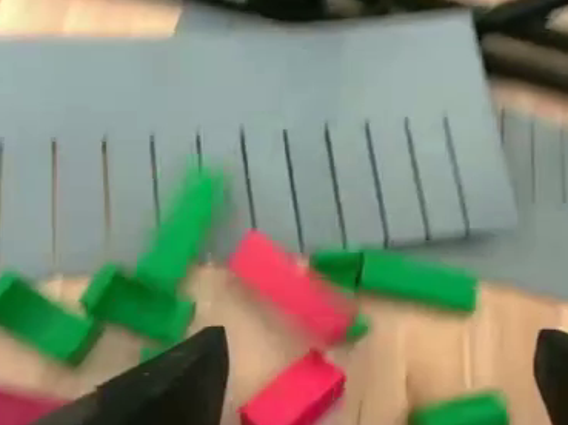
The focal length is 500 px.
<question>The shorter red block at pixel (284, 410) closer than 13 in to the fingertips? Write 1 for yes and 0 for no.</question>
<answer>1</answer>
<question>Determine the left-right offset of the small green block at pixel (400, 276) from the fingertips. Use inches.</question>
<answer>right 1.3</answer>
<question>How far does the arm still need to advance before the fingertips are even with the small green block at pixel (400, 276)? Use inches. Digits only.</question>
<answer>9.4</answer>
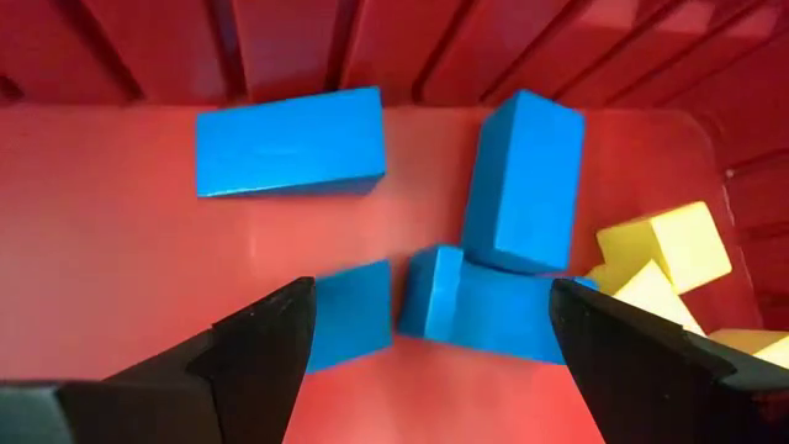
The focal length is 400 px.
<question>The yellow block at pixel (672, 238) closer than 8.4 in to the fingertips? Write 1 for yes and 0 for no.</question>
<answer>1</answer>
<question>Determine the left-right offset of the plain blue block at pixel (351, 334) from the fingertips. Use inches.</question>
<answer>left 1.0</answer>
<question>How far does the arm still need to advance before the fingertips are even with the plain blue block at pixel (351, 334)? Use inches. Digits only.</question>
<answer>0.7</answer>
